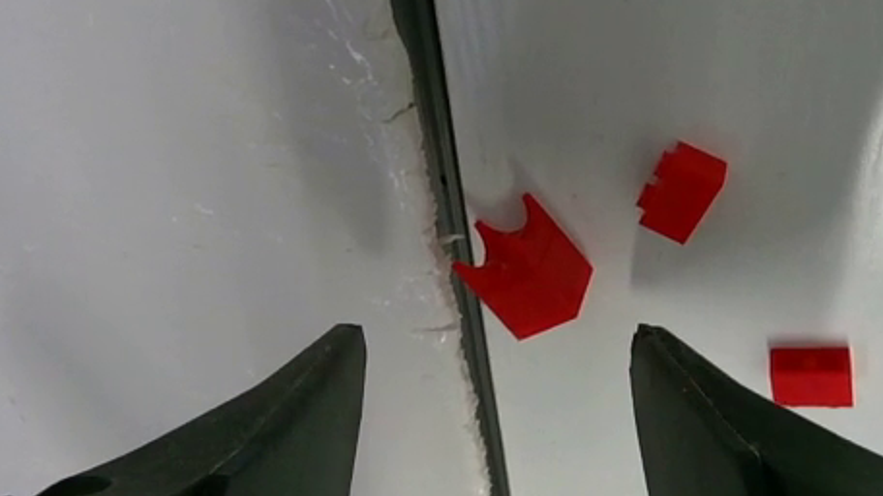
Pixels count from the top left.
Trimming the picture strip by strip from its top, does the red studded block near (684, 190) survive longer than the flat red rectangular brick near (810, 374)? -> no
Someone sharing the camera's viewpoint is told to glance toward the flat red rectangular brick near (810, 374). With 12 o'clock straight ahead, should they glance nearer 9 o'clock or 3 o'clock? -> 3 o'clock
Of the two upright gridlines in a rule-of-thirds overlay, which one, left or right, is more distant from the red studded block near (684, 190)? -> left
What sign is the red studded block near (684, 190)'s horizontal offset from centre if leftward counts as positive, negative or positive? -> negative
